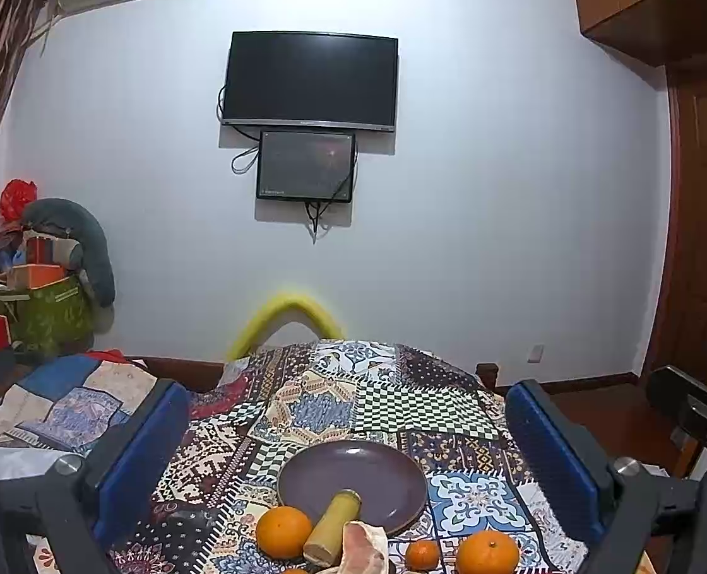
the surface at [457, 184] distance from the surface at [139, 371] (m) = 1.46
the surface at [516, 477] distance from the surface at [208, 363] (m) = 0.89
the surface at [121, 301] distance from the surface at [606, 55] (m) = 2.90
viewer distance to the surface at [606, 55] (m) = 1.56
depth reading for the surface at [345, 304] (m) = 1.73
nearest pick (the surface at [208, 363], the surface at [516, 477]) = surface at [516, 477]
